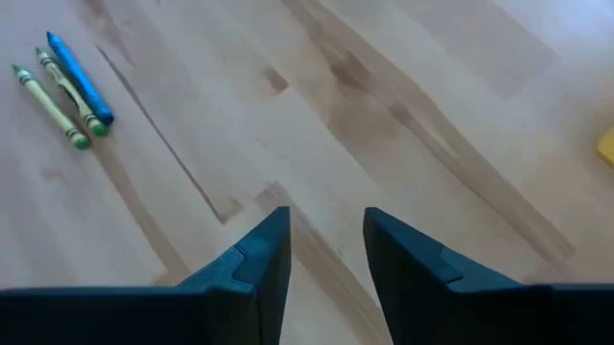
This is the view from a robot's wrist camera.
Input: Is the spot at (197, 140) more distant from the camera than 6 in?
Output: yes
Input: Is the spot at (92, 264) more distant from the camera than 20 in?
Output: no
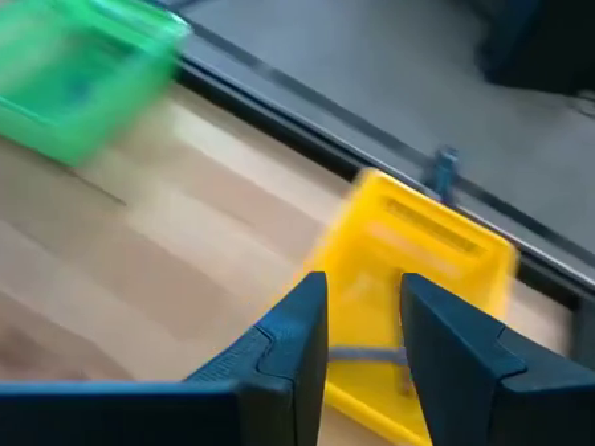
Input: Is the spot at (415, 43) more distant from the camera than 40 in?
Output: yes
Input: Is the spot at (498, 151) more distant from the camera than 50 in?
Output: yes
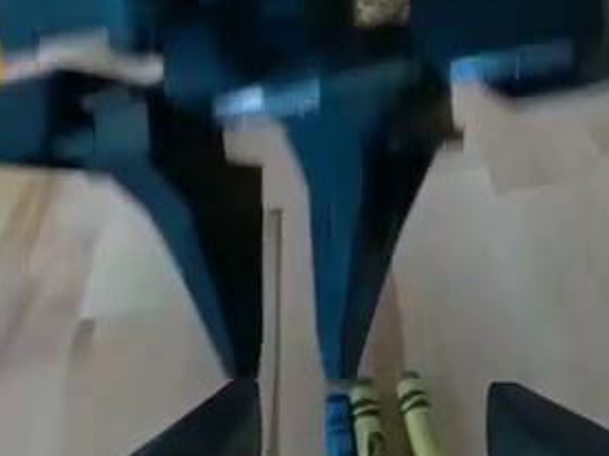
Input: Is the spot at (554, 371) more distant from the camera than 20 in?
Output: no
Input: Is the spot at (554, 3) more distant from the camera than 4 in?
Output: yes
